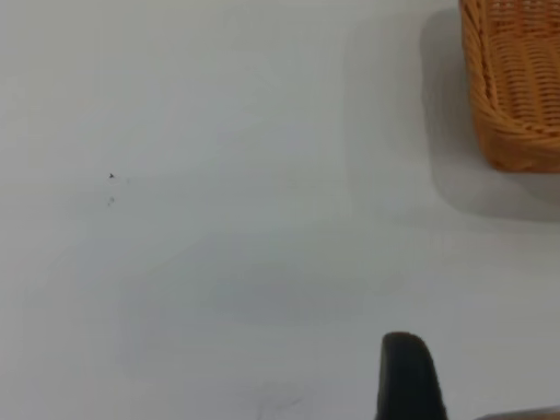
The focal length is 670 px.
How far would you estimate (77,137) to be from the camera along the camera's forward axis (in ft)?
1.71

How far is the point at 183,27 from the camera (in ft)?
1.88

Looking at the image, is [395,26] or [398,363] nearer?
[398,363]

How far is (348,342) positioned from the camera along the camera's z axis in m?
0.44

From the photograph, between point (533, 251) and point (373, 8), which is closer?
point (533, 251)

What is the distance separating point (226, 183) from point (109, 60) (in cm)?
15.3

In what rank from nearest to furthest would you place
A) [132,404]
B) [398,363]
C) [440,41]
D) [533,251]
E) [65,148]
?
[398,363]
[132,404]
[533,251]
[65,148]
[440,41]

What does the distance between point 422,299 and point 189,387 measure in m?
0.17

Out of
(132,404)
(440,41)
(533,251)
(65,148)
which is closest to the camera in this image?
(132,404)

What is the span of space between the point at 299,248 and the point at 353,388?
36.7cm

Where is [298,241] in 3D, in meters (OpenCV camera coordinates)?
(0.013, 0.022, 0.474)

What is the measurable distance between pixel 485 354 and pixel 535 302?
0.05 meters

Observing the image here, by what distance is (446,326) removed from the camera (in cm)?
44.2

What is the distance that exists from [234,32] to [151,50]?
0.07 m

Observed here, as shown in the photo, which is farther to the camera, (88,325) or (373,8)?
(373,8)

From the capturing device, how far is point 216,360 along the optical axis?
1.416 ft

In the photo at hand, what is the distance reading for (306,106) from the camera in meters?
0.53

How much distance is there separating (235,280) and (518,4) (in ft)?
1.04

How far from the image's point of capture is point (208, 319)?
0.45 meters

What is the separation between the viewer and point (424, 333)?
44.0cm

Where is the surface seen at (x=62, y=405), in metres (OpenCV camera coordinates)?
(-0.135, 0.122, 0.419)

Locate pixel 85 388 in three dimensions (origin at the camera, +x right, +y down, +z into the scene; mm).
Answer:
(-122, 113, 424)

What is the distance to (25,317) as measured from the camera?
1.469 ft
